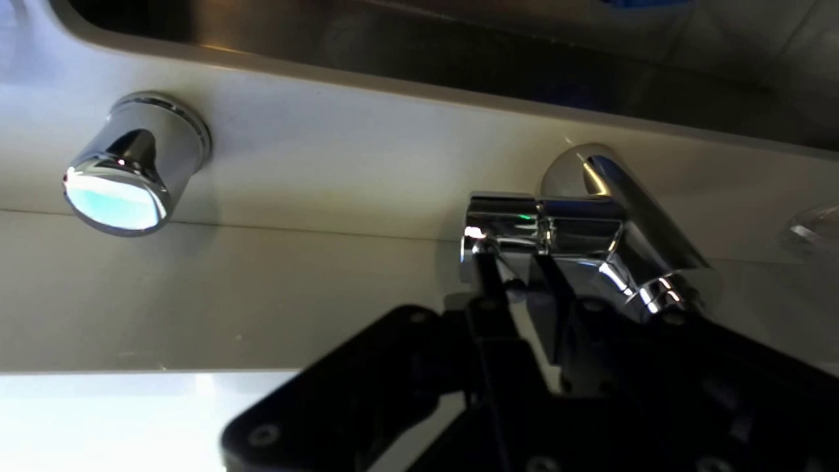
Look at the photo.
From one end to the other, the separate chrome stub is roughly 6.8cm.
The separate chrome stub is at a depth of 19.9cm.
